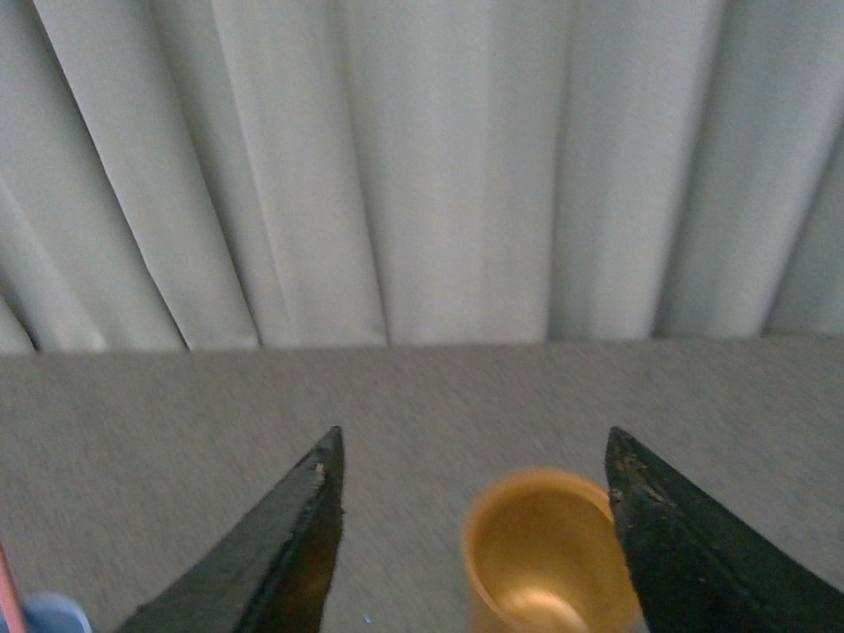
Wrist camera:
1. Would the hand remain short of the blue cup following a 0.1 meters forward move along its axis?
No
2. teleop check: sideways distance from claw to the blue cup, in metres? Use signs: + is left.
0.188
